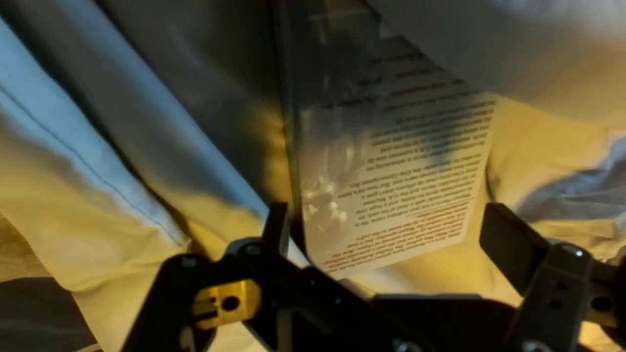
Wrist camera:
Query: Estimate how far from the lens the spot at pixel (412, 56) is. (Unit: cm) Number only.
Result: 14.4
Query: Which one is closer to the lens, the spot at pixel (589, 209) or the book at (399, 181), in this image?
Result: book at (399, 181)
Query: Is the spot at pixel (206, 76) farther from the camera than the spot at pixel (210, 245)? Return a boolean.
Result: False
